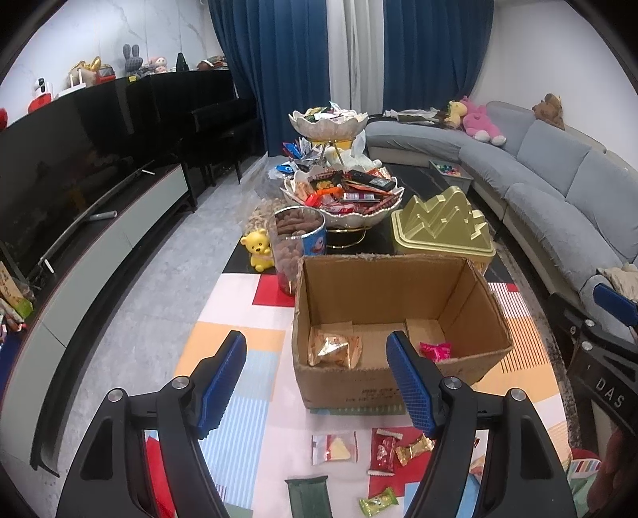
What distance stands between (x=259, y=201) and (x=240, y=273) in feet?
0.545

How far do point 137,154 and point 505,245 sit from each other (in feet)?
8.144

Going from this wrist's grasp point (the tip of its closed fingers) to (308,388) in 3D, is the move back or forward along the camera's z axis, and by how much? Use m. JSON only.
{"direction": "forward", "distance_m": 0.101}

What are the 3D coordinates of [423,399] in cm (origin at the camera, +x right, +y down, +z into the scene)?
(3.5, 4.2, 6.7)

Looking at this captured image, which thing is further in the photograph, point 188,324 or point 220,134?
point 220,134

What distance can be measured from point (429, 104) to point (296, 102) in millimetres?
1401

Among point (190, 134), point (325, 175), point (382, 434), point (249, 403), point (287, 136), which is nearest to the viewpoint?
point (382, 434)

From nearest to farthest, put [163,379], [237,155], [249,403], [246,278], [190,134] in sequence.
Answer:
[249,403] < [246,278] < [163,379] < [190,134] < [237,155]

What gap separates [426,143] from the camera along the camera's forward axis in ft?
5.073

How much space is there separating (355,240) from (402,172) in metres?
0.545

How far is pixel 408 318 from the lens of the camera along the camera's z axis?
38.3cm

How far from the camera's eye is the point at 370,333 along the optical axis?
38.2 cm

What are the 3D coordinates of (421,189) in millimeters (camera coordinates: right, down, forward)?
(383, -296, 799)

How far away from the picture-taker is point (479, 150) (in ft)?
4.356

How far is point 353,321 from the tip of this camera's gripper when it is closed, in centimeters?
26.8

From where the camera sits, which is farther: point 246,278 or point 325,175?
point 325,175

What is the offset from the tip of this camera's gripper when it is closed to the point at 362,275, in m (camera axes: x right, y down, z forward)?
(0.061, -0.029, 0.188)

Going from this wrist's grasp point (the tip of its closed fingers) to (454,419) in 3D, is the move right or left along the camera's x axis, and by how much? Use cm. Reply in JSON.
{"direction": "right", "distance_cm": 4.1}

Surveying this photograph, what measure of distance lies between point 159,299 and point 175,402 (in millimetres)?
1201

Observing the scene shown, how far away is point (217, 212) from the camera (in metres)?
1.601

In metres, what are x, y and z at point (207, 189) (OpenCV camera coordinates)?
(-0.969, -0.731, 1.952)

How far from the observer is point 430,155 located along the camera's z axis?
1.607m

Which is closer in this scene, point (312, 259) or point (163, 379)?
point (312, 259)

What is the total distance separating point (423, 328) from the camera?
0.373m

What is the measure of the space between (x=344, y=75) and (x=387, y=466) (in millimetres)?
2723

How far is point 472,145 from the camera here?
4.616 ft

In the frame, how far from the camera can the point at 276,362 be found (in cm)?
36.2
